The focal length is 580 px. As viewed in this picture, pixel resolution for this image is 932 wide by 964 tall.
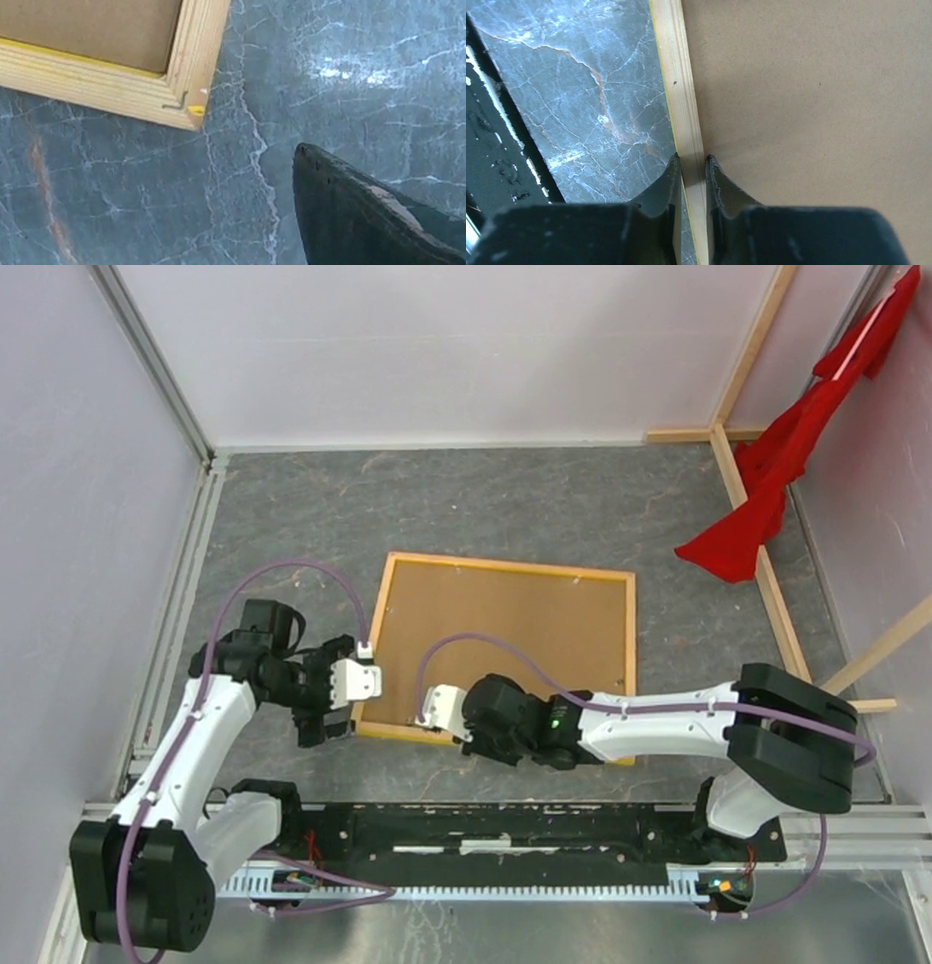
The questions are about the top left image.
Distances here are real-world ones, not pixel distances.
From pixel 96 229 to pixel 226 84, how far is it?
78mm

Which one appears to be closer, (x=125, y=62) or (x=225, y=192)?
(x=125, y=62)

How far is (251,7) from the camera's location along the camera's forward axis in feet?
0.67

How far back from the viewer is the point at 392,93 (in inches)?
8.45

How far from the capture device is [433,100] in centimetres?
21.6

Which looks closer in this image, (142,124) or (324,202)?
(324,202)

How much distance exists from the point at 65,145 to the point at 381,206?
14.0 centimetres

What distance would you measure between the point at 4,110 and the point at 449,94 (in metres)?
0.16

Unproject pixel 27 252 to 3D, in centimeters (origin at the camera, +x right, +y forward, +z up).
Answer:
(-8.4, 22.8, -4.9)

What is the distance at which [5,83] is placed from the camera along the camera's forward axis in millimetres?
190

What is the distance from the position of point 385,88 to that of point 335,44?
2.4 centimetres

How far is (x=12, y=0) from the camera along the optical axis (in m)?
0.19

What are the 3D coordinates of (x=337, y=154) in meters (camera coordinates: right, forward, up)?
(0.037, 0.221, -0.007)

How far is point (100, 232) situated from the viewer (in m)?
0.23

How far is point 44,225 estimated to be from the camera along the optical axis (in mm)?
224

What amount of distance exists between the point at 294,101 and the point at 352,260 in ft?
0.34

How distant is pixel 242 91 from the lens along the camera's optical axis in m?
0.21

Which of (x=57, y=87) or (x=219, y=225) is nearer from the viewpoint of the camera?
(x=57, y=87)

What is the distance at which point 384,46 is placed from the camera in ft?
0.69

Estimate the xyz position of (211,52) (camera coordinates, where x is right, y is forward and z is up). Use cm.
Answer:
(-0.7, 19.1, 2.7)

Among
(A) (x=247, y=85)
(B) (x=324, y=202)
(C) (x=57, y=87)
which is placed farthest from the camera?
(A) (x=247, y=85)

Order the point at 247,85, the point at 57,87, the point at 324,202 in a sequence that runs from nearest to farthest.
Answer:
the point at 324,202 < the point at 57,87 < the point at 247,85

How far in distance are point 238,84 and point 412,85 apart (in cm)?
6.0
